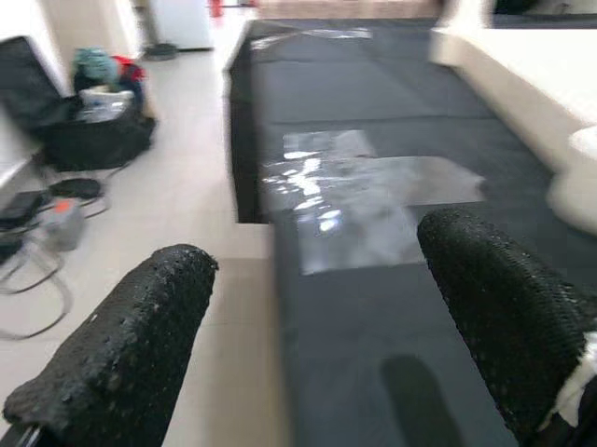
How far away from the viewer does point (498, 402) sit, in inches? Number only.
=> 2.8
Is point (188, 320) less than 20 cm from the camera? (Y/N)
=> Y
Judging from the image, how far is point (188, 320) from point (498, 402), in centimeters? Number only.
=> 6.5
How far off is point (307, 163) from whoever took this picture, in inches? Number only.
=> 9.9
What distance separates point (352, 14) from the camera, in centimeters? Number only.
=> 120.2
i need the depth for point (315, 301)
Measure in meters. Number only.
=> 0.155
